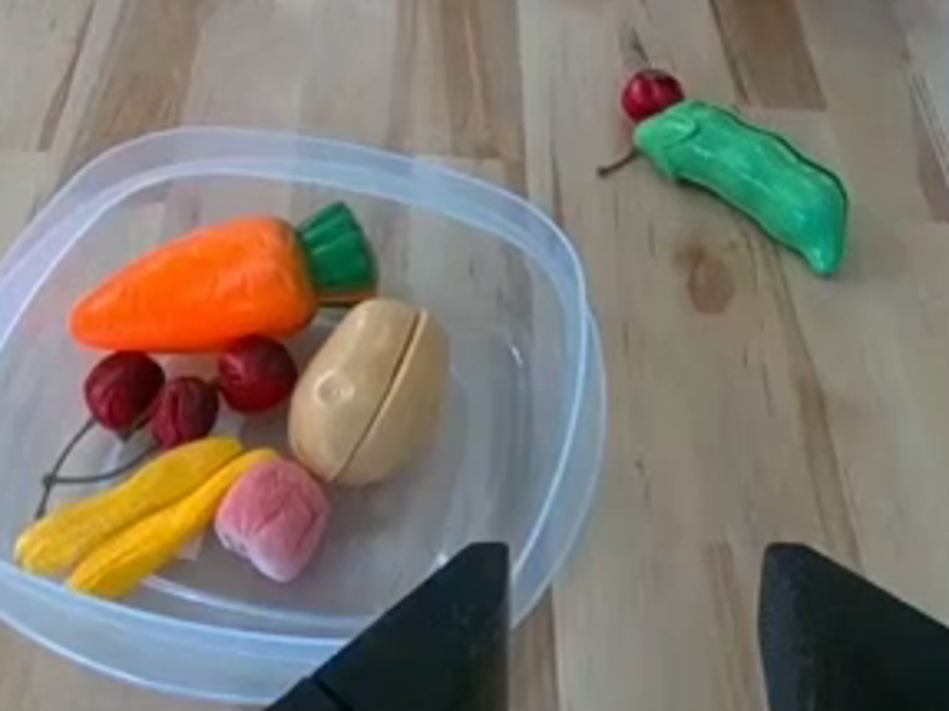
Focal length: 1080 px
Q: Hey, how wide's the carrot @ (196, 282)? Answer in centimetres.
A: Around 3.7 centimetres across.
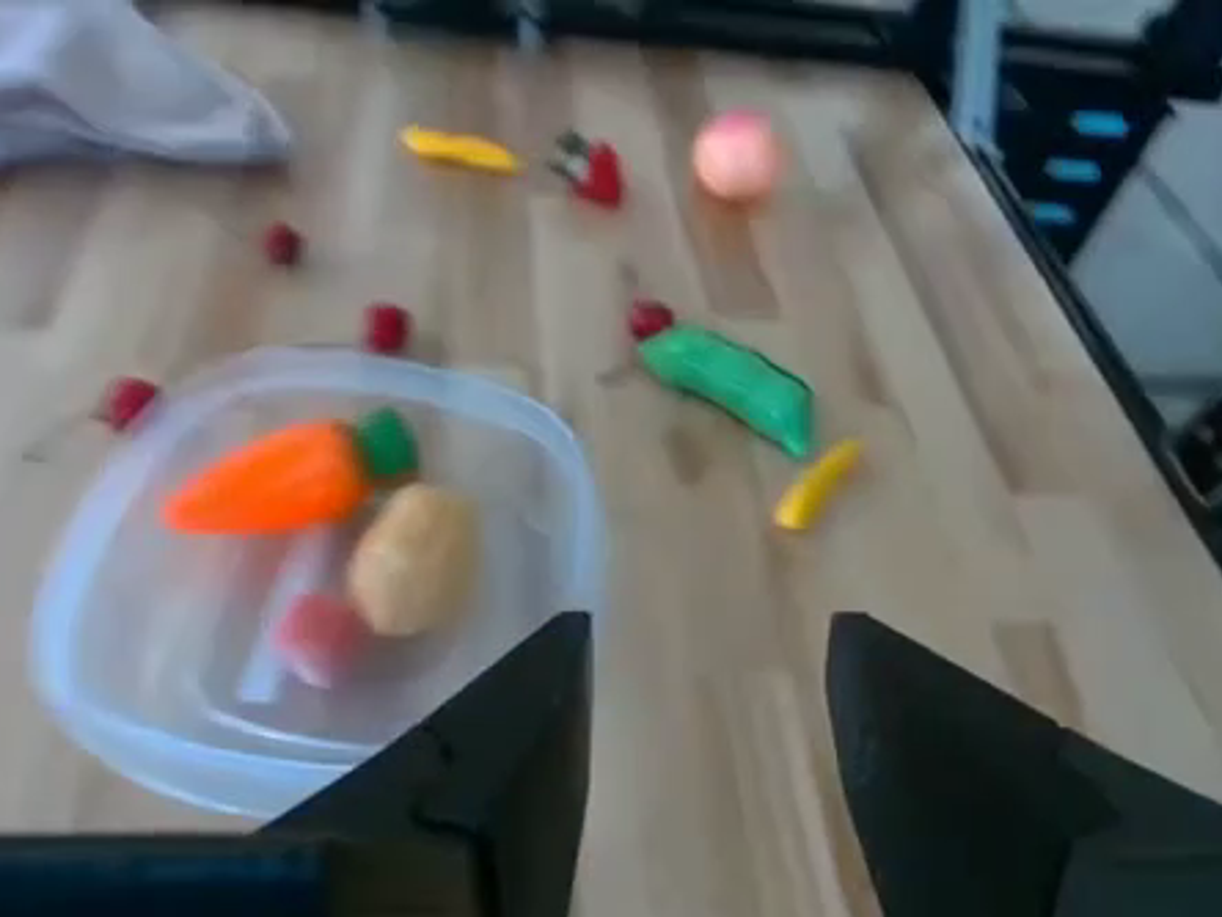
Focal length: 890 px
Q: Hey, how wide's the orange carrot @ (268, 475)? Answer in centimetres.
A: Around 3.8 centimetres across.
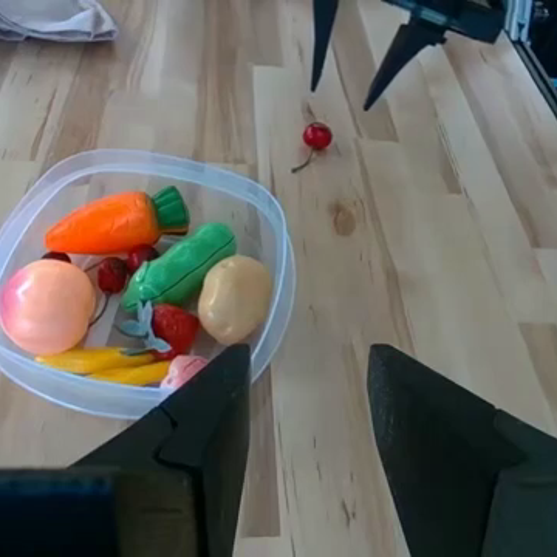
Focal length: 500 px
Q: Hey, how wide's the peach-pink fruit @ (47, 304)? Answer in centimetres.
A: Around 5.3 centimetres across.
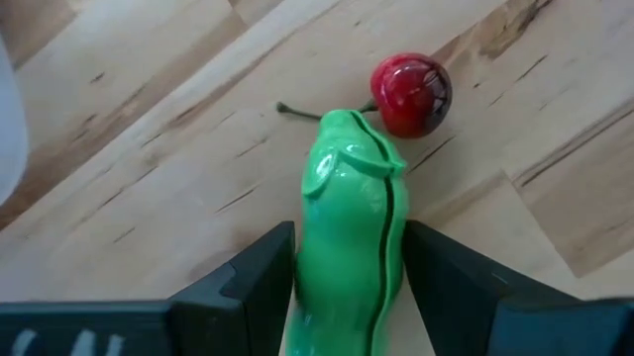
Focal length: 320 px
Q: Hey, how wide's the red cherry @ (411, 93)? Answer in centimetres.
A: Around 2.2 centimetres across.
